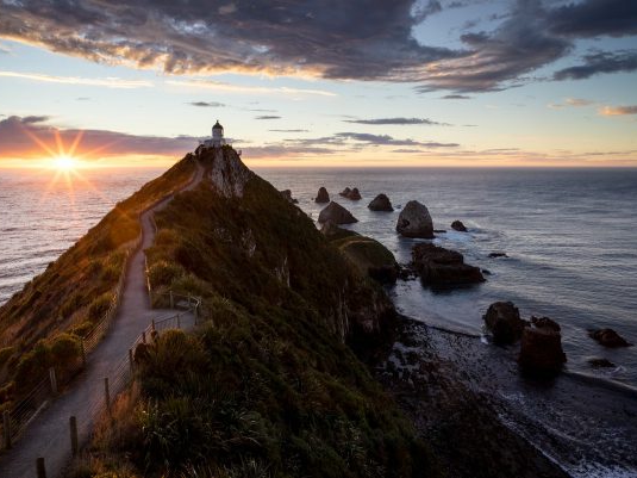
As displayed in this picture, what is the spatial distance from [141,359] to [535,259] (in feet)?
265

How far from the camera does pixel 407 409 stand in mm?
34015

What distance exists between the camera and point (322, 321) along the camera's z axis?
33967 mm

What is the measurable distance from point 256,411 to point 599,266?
255 ft

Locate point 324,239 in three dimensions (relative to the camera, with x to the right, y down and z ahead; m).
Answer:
(0.78, 0.00, 57.50)

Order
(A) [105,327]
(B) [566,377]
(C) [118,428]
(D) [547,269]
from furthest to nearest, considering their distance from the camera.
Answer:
(D) [547,269] > (B) [566,377] > (A) [105,327] > (C) [118,428]

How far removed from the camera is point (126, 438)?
9042 mm

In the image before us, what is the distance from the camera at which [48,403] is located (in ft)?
38.4

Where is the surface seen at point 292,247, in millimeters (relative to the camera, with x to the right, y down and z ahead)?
(-3003, 956, 49271)

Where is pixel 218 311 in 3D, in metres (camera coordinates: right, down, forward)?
(-4.09, 2.97, 17.62)

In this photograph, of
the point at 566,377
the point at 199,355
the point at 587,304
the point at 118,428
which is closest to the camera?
the point at 118,428

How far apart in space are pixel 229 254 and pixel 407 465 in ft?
70.4

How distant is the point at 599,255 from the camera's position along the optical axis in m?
79.1

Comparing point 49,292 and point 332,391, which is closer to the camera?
point 332,391

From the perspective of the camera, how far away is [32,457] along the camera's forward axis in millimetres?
9401

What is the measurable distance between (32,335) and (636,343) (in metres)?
52.0

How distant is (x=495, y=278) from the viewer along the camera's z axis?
222 feet

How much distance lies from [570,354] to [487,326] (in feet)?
29.2

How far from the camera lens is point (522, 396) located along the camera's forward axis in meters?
36.1

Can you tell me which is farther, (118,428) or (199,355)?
(199,355)

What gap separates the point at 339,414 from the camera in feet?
49.6

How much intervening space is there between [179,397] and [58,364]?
5841 mm

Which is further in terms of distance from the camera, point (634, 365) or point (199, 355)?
point (634, 365)
